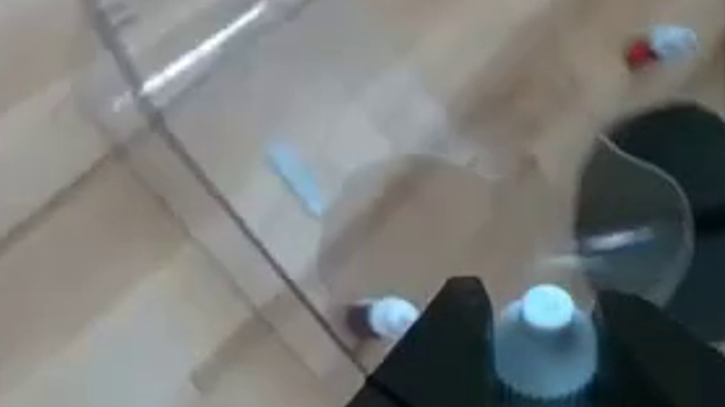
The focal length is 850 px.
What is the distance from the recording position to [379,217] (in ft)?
1.405

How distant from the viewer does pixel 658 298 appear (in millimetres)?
475

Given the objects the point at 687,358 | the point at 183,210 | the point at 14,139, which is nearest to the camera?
the point at 687,358

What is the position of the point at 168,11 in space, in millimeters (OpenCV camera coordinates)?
(-86, -87, 394)

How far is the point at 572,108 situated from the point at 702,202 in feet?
0.326

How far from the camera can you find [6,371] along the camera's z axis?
34.7 centimetres

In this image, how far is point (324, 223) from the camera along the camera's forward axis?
41.4 cm

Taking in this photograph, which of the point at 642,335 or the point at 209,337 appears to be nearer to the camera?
the point at 642,335

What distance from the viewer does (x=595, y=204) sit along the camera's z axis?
1.591 ft

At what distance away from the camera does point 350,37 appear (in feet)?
1.428

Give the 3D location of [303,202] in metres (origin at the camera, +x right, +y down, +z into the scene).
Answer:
(-0.026, -0.001, 0.411)

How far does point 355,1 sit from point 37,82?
159 millimetres

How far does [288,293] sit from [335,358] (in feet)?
0.127

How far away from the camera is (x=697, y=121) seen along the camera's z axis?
0.504 metres

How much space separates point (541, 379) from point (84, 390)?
0.297 meters

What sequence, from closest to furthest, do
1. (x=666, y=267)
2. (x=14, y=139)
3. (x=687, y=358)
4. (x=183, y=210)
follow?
1. (x=687, y=358)
2. (x=14, y=139)
3. (x=183, y=210)
4. (x=666, y=267)

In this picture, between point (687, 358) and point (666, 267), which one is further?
point (666, 267)

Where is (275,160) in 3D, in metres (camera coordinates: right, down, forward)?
(-0.040, -0.021, 0.408)

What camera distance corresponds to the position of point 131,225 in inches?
14.76

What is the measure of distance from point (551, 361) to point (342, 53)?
1.145 feet

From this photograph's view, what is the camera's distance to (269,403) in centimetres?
39.2

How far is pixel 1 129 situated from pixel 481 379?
0.324 meters

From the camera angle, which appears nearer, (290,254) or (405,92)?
(290,254)
